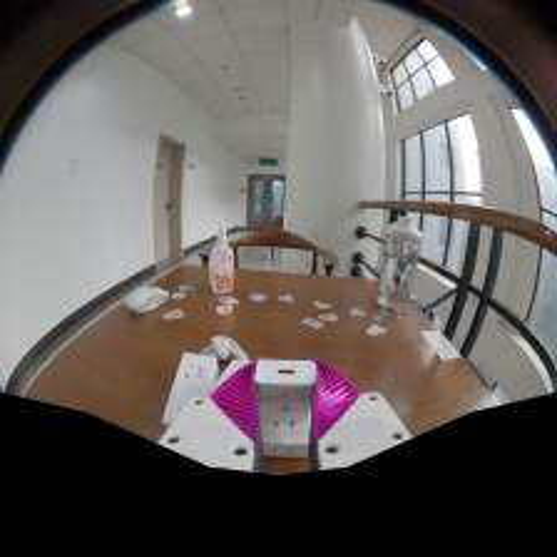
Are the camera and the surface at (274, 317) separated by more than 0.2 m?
yep
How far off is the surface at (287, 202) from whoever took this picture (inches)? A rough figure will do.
64 in
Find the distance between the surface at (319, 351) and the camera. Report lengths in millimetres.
308 mm
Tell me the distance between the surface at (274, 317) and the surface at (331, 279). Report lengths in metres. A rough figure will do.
0.28 m
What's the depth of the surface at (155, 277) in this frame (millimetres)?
2660 mm
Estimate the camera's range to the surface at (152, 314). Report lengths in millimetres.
370 mm
